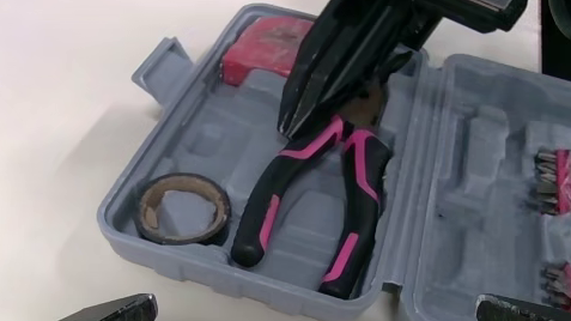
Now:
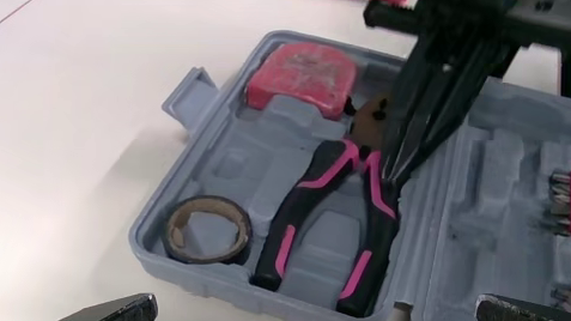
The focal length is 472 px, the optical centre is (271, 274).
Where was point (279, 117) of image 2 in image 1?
[257, 93]
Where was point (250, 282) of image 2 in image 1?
[229, 262]
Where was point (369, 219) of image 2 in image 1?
[354, 198]
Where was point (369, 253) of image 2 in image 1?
[355, 235]
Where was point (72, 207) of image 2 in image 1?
[35, 187]
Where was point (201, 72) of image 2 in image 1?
[174, 43]
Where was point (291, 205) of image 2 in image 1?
[271, 182]
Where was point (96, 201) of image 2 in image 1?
[61, 180]
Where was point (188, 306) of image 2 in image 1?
[163, 290]
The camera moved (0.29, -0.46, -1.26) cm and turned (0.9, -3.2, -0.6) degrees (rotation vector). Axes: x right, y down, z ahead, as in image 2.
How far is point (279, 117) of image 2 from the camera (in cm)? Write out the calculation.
Same point in image 1: (257, 93)
Lens distortion: small
With the camera's turn undone = (257, 93) rotated by (-0.9, 3.2, 0.6) degrees = (285, 101)
Disparity in y = 101 - 117 = -16 px
Pixels from centre = 101 - 274 = -173 px
Depth = (focal length · move down - pixels from centre · move ahead) / disparity = (472 · (-0.46) - (-173) · (-1.26)) / (-16) = (-217.12 - 217.98) / (-16) = -435.1 / (-16) = 27.2 cm
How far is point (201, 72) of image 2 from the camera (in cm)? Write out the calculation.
Same point in image 1: (174, 43)
Lens distortion: small
With the camera's turn undone = (174, 43) rotated by (-0.9, 3.2, 0.6) degrees = (204, 53)
Disparity in y = 53 - 72 = -19 px
Pixels from centre = 53 - 274 = -221 px
Depth = (focal length · move down - pixels from centre · move ahead) / disparity = (472 · (-0.46) - (-221) · (-1.26)) / (-19) = (-217.12 - 278.46) / (-19) = -495.58 / (-19) = 26.1 cm
